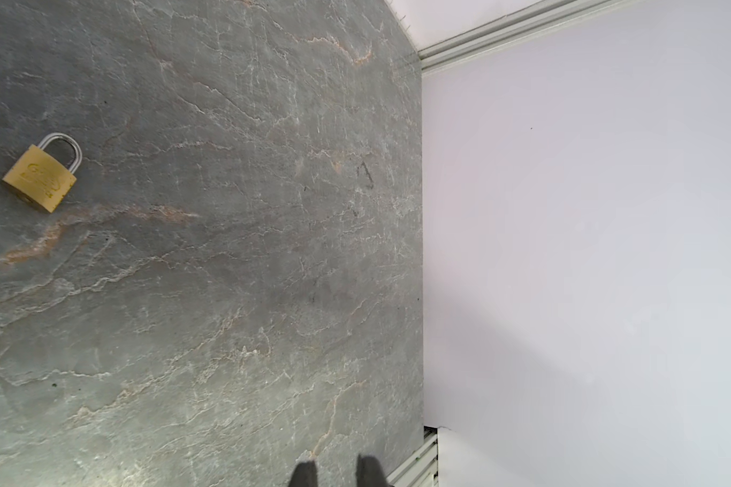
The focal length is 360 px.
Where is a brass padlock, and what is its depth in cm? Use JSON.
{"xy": [41, 175], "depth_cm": 19.1}
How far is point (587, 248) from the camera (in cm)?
60.3
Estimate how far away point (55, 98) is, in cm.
20.7
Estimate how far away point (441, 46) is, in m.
0.740
